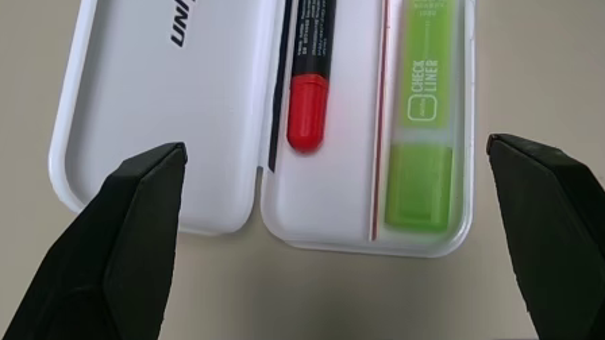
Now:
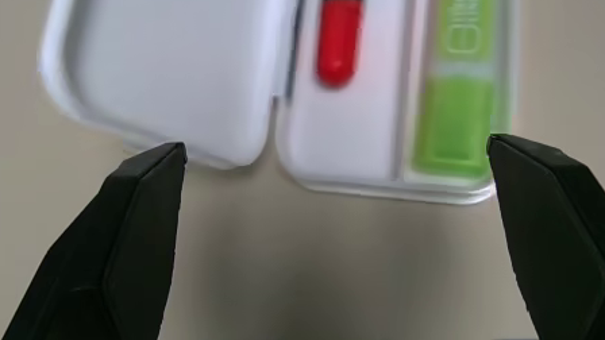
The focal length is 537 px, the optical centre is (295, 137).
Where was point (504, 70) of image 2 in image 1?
[462, 135]
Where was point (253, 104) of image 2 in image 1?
[240, 174]
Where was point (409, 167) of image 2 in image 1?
[382, 227]
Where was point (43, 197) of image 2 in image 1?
hidden
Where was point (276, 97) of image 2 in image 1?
[260, 168]
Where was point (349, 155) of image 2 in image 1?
[327, 217]
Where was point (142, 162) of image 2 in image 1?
on the gripper
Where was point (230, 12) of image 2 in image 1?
[214, 96]
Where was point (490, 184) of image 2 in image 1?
[453, 240]
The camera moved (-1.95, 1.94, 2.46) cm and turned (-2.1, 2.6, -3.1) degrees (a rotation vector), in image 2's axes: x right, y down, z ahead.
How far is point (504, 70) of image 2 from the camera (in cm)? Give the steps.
Match in image 1: (462, 135)
Lens distortion: small
With the camera's turn undone = (462, 135) rotated by (2.1, -2.6, 3.1) degrees = (436, 124)
Parallax in x = 436 - 504 = -68 px
Pixels from centre = 436 - 295 = 141 px
Depth = (focal length * move right - pixels from centre * move ahead) / parallax = (537 * (-1.95) - 141 * 2.46) / (-68) = (-1047.15 - 346.86) / (-68) = -1394.01 / (-68) = 20.5 cm
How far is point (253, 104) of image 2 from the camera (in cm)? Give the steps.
Match in image 1: (240, 174)
Lens distortion: small
With the camera's turn undone = (240, 174) rotated by (2.1, -2.6, 3.1) degrees = (214, 151)
Parallax in y = 151 - 104 = 47 px
Pixels from centre = 151 - 137 = 14 px
Depth = (focal length * move down - pixels from centre * move ahead) / parallax = (537 * 1.94 - 14 * 2.46) / 47 = (1041.78 - 34.44) / 47 = 1007.34 / 47 = 21.4 cm
